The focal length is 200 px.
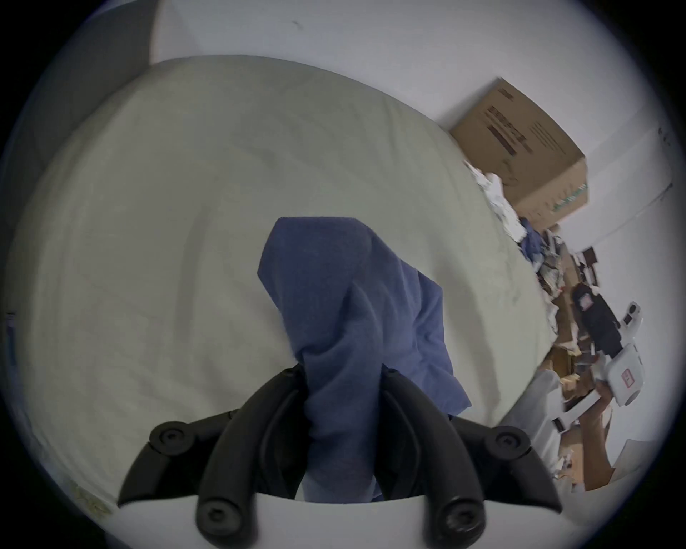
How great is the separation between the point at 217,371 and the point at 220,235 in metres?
0.13

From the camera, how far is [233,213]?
0.19 meters

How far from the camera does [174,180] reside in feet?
0.56

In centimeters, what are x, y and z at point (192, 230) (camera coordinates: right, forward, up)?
(-15.4, 16.8, 4.6)

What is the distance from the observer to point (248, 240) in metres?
0.19

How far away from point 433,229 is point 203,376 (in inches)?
15.36

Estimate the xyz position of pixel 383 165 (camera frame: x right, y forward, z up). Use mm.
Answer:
(79, 350, 212)

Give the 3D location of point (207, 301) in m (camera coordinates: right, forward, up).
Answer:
(-0.122, 0.155, -0.024)

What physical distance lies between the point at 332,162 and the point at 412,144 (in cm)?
33.3

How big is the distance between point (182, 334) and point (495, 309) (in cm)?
51.5

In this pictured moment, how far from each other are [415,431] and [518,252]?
0.88 meters

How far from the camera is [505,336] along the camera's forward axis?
347mm

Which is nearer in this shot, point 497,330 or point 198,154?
point 198,154

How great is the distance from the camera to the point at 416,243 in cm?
30.2

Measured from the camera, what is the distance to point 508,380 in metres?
0.31

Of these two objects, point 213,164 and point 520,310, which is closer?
point 213,164

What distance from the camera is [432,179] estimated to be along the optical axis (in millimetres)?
426

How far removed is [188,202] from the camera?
0.17 metres

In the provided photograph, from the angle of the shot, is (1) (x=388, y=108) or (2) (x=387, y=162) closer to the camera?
(2) (x=387, y=162)

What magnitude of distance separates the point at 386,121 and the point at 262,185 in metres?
0.47

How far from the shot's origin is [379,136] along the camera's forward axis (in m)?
0.40

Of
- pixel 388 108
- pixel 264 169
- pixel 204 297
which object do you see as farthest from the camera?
pixel 388 108

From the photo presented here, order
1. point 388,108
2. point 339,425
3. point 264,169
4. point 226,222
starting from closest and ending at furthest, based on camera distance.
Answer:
point 339,425, point 226,222, point 264,169, point 388,108
